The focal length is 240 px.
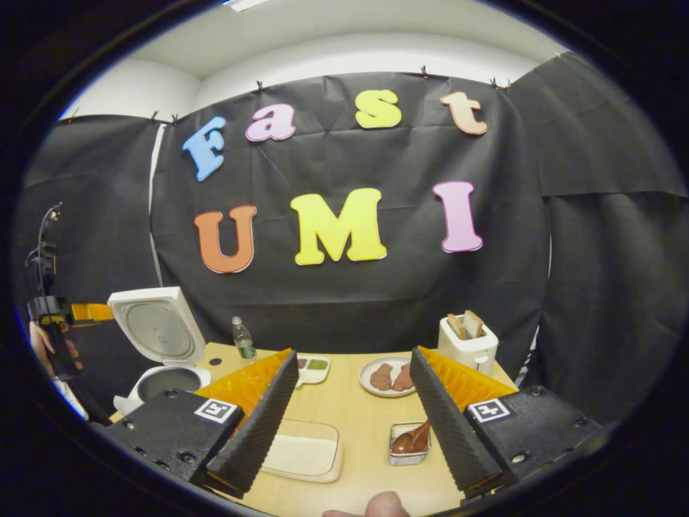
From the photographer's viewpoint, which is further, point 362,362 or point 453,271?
point 453,271

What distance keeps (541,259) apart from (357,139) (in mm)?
974

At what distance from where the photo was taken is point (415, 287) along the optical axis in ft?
2.738

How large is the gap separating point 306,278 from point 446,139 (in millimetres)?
877

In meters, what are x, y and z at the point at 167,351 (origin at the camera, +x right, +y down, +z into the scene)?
(-0.457, 0.264, 0.410)

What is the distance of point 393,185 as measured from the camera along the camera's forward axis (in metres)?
0.831

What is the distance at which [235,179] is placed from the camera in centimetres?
85.5

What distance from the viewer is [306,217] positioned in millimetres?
874

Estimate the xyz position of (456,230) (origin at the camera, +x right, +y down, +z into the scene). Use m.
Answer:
(0.424, -0.125, 0.798)

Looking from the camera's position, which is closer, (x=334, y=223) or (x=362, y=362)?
(x=362, y=362)

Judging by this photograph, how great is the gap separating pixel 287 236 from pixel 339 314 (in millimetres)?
398

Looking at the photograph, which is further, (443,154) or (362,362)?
(443,154)

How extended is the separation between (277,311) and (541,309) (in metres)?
1.183

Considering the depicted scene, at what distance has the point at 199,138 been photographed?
797 mm

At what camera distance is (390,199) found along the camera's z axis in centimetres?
83.6

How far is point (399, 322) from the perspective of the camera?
850 mm

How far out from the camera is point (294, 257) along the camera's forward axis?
880 mm

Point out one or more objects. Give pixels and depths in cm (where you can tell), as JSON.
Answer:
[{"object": "bench", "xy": [362, 409], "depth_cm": 47.3}, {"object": "brown wooden spoon", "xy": [411, 438]}]
